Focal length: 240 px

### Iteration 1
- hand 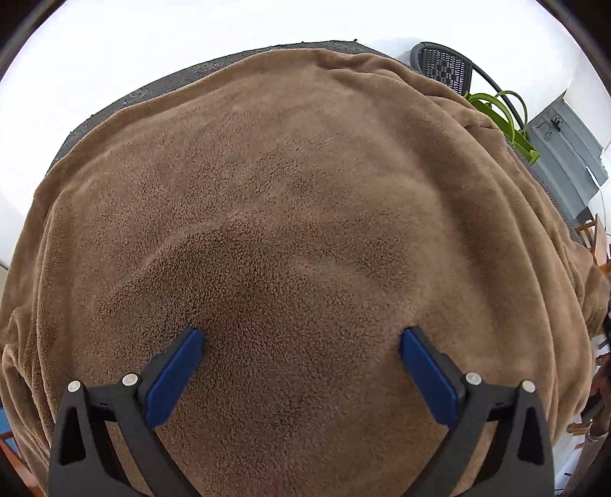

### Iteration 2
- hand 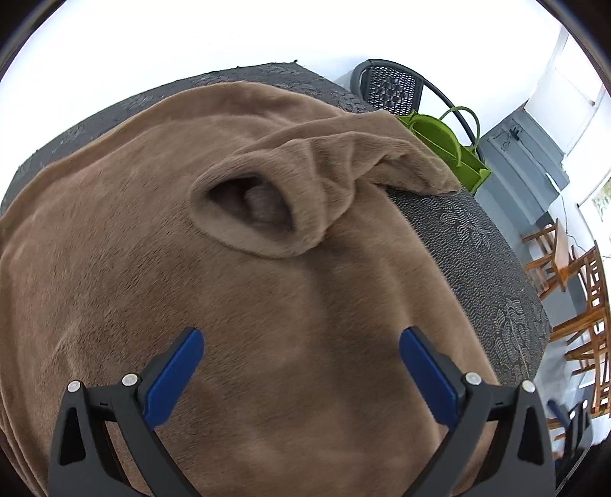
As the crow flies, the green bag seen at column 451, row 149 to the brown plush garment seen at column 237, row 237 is 0.52 m.
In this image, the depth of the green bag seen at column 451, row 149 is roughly 0.41 m.
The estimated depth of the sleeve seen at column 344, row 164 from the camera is 0.16 m.
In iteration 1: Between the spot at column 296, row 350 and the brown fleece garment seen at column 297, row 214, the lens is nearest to the spot at column 296, row 350.
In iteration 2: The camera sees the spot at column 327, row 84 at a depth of 0.39 m.
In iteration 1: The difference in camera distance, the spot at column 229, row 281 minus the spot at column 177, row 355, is 0.04 m.
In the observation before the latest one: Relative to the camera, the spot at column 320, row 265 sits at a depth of 0.13 m.
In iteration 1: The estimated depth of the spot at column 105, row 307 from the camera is 0.11 m.
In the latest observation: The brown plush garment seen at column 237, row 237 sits 0.16 m from the camera.
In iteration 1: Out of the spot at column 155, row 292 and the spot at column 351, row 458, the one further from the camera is the spot at column 155, row 292.
